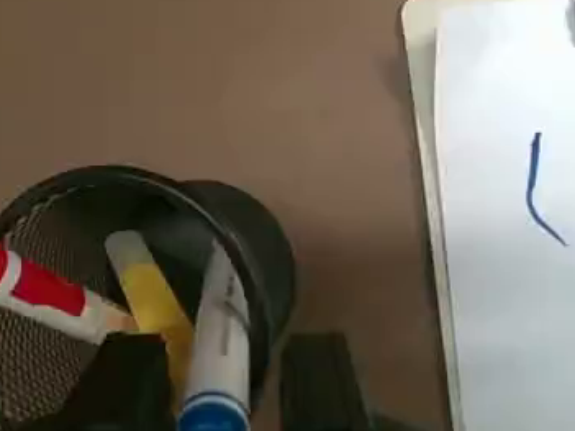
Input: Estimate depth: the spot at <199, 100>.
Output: roughly 0.27 metres
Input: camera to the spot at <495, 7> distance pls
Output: roughly 0.24 metres
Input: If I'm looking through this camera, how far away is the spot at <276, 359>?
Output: roughly 0.27 metres
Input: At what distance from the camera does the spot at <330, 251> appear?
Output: roughly 0.26 metres
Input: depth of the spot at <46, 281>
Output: roughly 0.19 metres
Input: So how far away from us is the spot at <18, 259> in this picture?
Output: roughly 0.18 metres
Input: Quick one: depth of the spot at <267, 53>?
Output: roughly 0.26 metres
